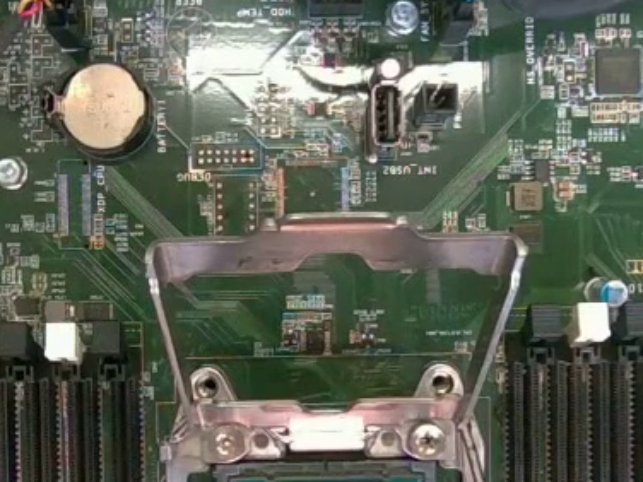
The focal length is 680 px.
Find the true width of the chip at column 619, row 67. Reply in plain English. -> About 0.011 m.
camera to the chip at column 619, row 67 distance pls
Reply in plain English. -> It's 0.161 m away.
